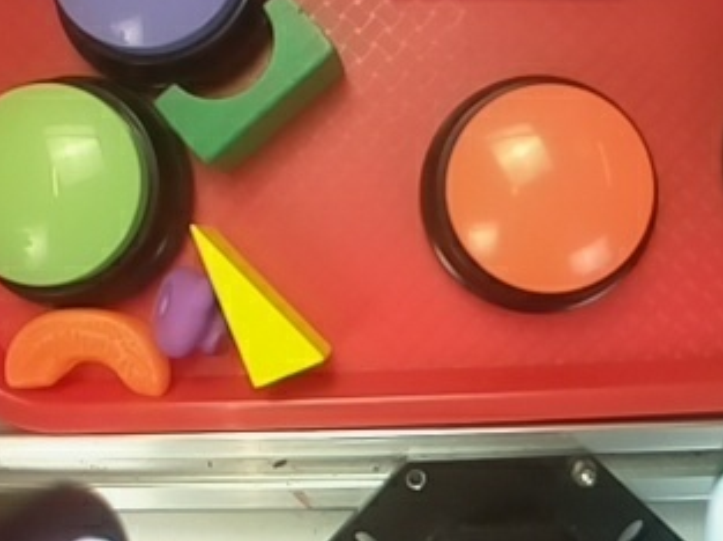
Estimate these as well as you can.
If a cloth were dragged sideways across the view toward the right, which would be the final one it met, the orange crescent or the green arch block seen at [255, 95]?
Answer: the green arch block
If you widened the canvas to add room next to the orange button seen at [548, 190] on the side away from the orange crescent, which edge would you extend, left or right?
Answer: right
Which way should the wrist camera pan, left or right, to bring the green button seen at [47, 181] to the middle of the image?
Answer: left
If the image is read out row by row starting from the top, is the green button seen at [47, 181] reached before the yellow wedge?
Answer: yes
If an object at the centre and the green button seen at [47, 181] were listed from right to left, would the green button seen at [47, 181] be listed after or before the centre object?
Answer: after
